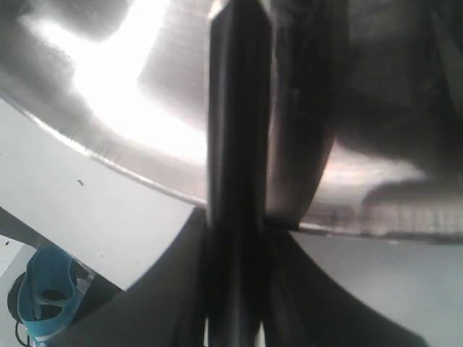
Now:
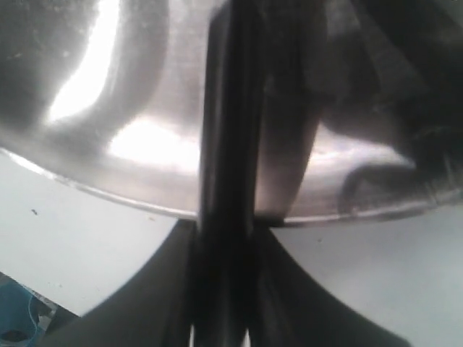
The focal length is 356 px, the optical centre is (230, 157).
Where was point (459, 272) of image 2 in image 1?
out of view
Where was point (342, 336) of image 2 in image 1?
on the gripper
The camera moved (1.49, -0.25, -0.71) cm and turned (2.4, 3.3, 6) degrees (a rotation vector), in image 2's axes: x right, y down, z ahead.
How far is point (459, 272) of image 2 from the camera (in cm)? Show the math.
In image 1: out of view, so can't triangulate
Depth by eye ≈ 11.0 cm
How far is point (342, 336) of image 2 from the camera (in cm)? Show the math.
In image 1: it moves with the camera, so can't triangulate
Depth by eye ≈ 5.7 cm
